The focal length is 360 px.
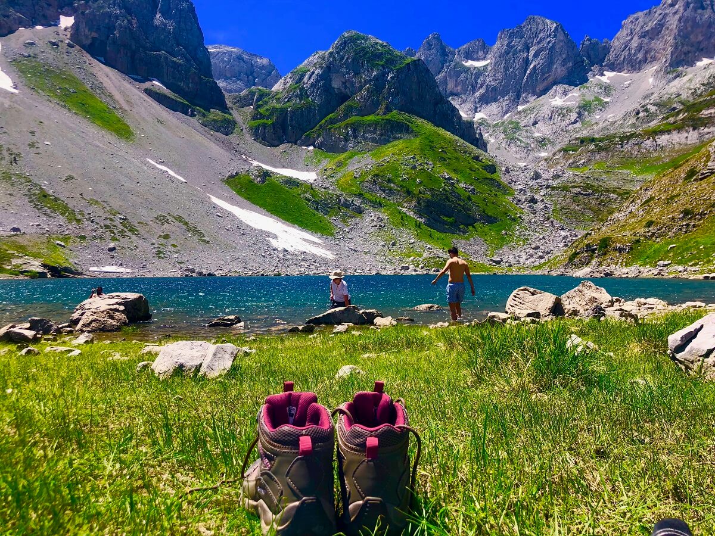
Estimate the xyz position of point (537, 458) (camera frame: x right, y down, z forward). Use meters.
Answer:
(1.73, 1.83, 3.43)

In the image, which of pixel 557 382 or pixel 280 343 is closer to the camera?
pixel 557 382

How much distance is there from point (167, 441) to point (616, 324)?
532 inches

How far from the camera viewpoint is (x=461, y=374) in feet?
22.6

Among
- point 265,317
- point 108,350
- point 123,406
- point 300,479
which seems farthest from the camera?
point 265,317

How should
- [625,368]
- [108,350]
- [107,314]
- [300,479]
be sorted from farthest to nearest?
[107,314]
[108,350]
[625,368]
[300,479]

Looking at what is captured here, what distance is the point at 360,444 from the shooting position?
9.36ft

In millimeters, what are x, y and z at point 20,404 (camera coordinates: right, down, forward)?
(-4102, 1658, 4352)

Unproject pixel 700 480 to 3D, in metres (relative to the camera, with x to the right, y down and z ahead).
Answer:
(2.93, 1.81, 3.05)

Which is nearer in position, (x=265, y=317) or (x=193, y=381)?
(x=193, y=381)

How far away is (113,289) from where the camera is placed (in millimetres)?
55375

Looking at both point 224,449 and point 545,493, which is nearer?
point 545,493

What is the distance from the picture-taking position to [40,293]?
146 ft

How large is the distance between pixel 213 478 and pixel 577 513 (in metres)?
3.19

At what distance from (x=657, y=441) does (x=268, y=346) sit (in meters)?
13.5

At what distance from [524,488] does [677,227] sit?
92.7 m

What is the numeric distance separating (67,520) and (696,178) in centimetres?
10797

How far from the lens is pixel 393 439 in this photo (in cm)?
286

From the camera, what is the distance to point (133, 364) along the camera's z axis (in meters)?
9.52

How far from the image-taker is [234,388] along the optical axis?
6.85 metres

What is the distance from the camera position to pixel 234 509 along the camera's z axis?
10.2 feet

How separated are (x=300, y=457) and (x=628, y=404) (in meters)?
4.38

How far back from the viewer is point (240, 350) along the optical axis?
1159cm
